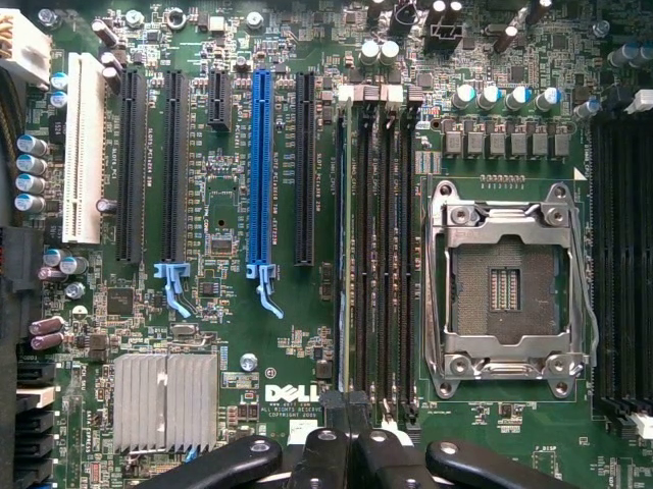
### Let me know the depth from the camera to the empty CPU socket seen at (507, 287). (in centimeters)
About 19.1 cm from the camera.

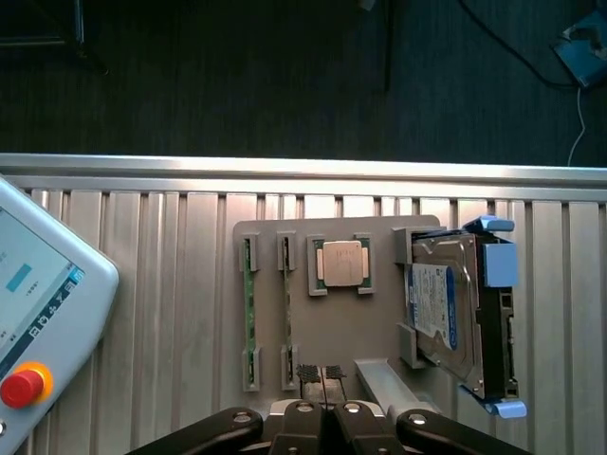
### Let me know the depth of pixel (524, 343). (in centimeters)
About 38.3 cm from the camera.

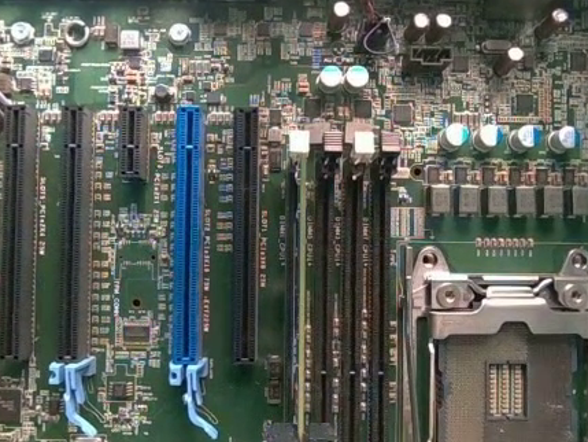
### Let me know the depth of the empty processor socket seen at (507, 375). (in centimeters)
About 19.8 cm from the camera.

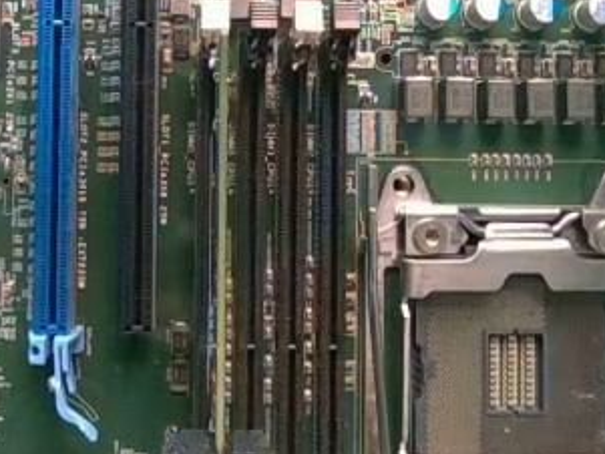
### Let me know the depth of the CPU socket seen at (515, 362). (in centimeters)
About 21.5 cm from the camera.

